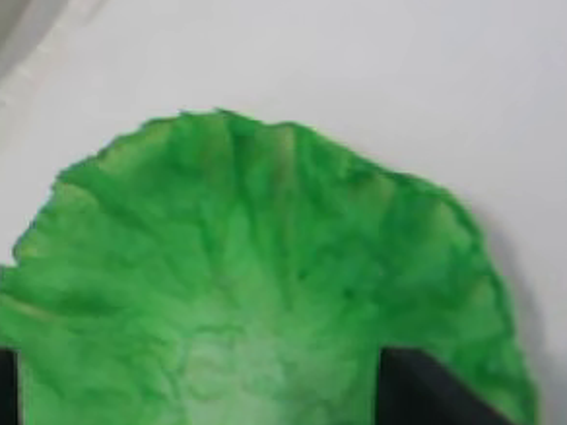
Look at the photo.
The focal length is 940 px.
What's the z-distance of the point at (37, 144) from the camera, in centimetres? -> around 24.1 cm
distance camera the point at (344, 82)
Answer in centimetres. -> around 22.1 cm
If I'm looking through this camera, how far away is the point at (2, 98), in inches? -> around 9.6 in
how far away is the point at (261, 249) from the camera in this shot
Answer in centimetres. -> around 19.3 cm
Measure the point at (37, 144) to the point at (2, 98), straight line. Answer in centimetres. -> around 1.7 cm
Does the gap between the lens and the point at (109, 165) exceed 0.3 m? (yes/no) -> no
